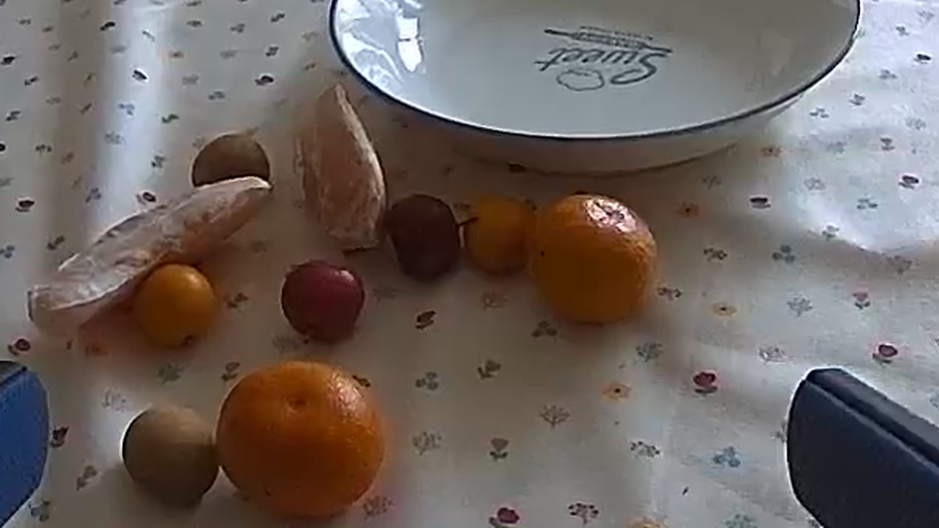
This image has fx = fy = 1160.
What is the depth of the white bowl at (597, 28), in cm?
43.6
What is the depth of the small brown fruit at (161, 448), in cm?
31.0
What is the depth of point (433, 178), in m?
0.417
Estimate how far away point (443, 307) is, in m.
0.358
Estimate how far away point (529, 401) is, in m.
0.322
